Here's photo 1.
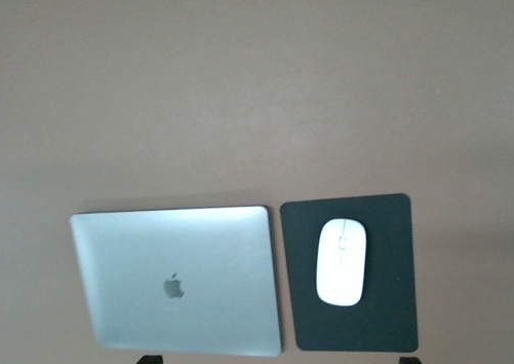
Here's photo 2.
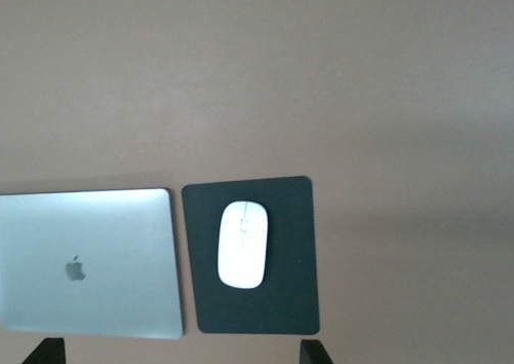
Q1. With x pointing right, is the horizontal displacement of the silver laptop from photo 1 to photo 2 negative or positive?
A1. negative

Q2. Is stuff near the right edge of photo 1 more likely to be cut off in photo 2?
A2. no

